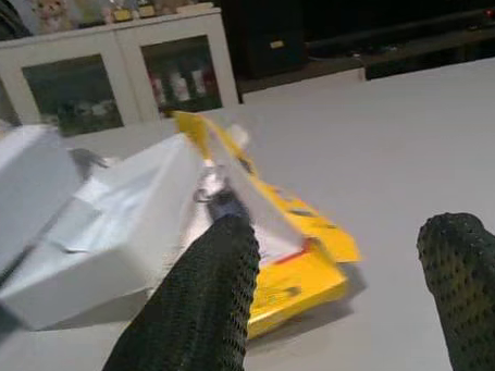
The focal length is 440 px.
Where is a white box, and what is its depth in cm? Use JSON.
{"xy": [111, 243], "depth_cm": 25.0}
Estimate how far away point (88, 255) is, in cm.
24.9
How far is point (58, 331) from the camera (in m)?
0.268
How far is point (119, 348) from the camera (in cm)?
6.4
